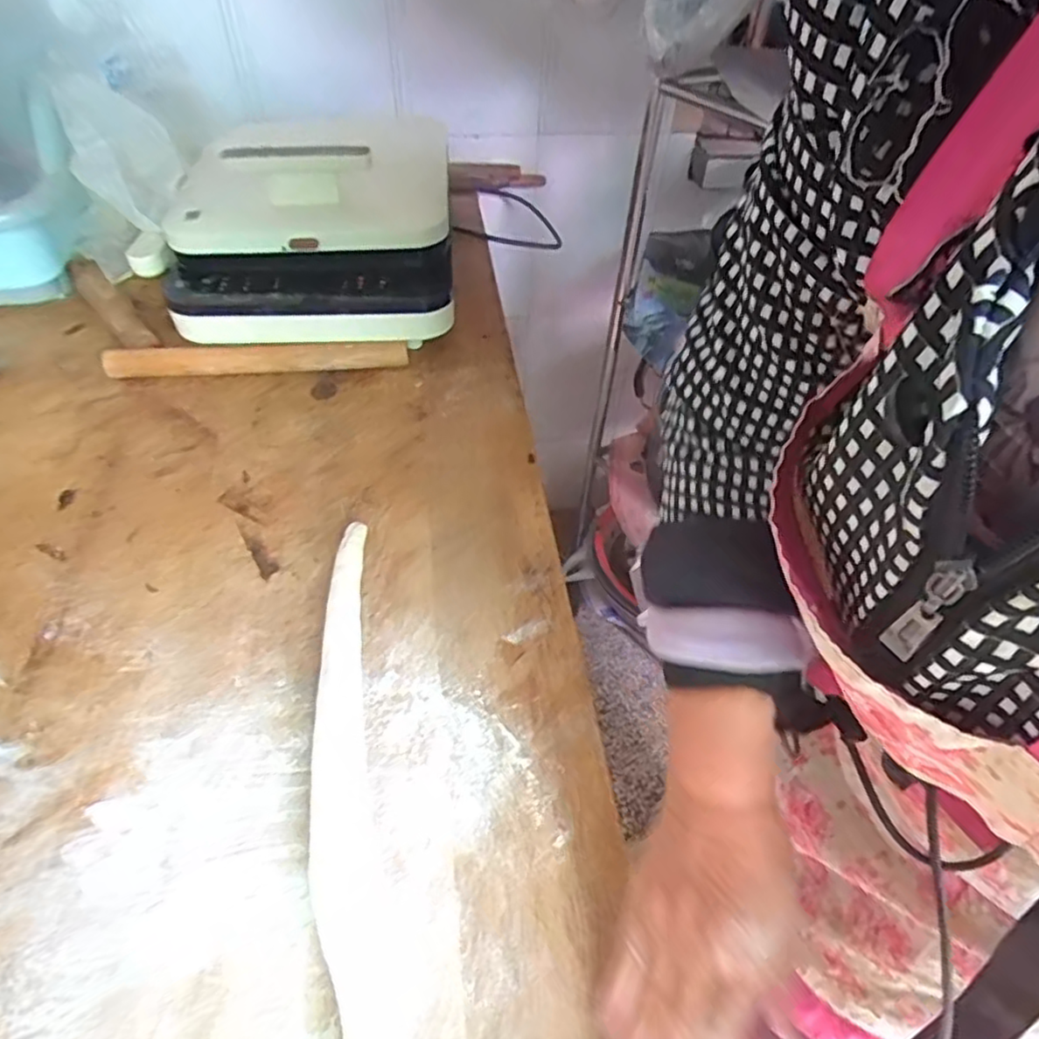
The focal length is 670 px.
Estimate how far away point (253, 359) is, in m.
0.670
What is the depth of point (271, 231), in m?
0.582
